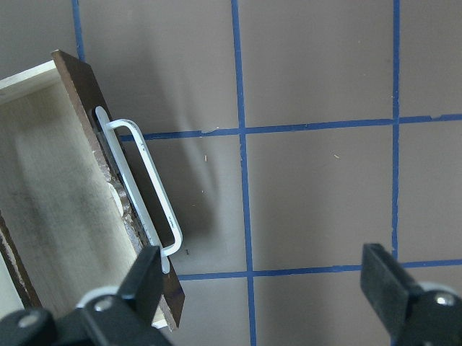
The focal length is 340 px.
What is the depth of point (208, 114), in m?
0.514
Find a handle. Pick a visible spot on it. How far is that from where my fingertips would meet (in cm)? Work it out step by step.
Where the fingertips would meet: pixel (261, 253), depth ≈ 15.9 cm
Handle: pixel (108, 126), depth ≈ 36.4 cm
Ahead = object depth − fingertip depth = 36.4 − 15.9 = 20.5 cm
Right of the fingertips ≈ -14.9 cm
Down from the fingertips ≈ -8.8 cm
Total distance = √(ahead² + right² + down²) = √(20.5² + (-14.9)² + (-8.8)²) = 26.8 cm
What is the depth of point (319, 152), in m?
0.521
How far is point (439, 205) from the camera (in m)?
0.532
